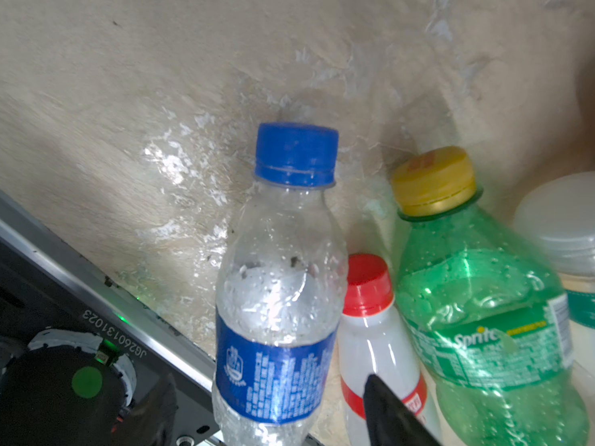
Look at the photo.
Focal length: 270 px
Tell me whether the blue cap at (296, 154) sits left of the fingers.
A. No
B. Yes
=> A. No
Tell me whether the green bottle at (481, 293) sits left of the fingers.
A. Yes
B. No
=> B. No
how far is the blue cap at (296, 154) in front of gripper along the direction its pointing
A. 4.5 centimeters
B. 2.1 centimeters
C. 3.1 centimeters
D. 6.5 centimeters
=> C. 3.1 centimeters
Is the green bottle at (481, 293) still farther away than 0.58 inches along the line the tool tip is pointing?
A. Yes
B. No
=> A. Yes
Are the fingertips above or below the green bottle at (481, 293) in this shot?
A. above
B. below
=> B. below
